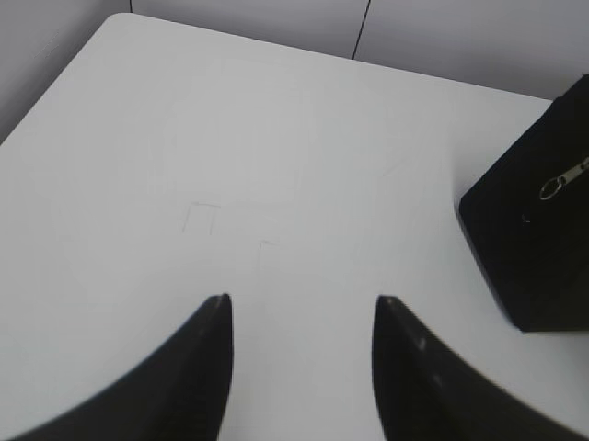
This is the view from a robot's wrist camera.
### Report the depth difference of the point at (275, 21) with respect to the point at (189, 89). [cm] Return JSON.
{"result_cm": 11.0}

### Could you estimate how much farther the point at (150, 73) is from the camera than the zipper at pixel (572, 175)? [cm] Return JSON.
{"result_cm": 20.5}

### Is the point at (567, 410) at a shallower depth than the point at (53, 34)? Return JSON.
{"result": true}

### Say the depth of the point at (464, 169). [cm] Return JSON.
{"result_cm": 51.7}

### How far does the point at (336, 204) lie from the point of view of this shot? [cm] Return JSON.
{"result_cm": 44.8}

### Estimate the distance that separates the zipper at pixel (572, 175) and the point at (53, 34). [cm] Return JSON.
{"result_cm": 52.5}

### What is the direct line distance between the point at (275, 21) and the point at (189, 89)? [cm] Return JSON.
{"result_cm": 19.2}

